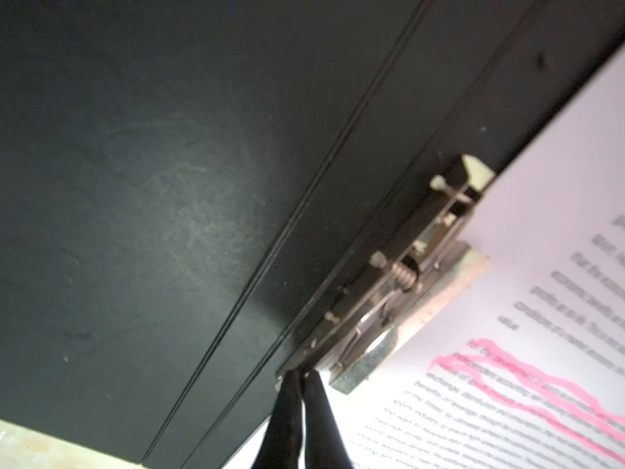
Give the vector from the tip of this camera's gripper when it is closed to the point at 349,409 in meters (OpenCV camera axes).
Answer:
(0.021, 0.016, 0.014)

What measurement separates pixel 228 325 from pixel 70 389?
8.2 cm

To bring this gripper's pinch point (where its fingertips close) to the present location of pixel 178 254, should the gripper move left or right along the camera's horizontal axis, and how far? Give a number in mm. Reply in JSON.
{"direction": "left", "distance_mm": 35}

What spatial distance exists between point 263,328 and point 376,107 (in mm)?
72

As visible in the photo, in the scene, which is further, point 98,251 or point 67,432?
point 67,432

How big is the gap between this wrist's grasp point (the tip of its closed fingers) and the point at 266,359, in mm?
14

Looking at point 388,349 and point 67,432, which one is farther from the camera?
point 67,432

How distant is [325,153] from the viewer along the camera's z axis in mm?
64

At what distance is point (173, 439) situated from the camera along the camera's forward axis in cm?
12.4

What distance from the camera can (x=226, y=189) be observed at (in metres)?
0.07

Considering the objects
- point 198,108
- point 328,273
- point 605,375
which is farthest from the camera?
point 605,375

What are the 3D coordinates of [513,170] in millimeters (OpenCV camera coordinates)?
(48, -15, 66)

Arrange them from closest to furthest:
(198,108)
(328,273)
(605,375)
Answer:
(198,108)
(328,273)
(605,375)

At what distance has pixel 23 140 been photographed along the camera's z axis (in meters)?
0.06

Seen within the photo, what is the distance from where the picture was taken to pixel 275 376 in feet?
0.34

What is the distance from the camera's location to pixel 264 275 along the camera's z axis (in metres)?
0.08

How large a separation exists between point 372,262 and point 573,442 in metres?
0.14

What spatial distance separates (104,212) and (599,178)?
0.421 feet

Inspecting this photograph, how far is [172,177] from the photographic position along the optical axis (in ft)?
0.22

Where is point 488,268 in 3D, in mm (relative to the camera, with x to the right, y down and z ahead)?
(51, 9, 79)

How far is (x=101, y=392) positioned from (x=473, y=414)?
15.7cm

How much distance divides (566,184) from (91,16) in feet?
0.37

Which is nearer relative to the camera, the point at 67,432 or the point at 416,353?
the point at 416,353

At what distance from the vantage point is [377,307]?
79 mm

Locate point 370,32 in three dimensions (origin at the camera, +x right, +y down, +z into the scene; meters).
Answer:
(0.012, -0.038, 0.054)

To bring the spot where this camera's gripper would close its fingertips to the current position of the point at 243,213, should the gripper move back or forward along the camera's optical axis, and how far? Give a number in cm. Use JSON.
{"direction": "back", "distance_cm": 2.3}

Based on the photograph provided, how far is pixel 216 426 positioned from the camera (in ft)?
0.39
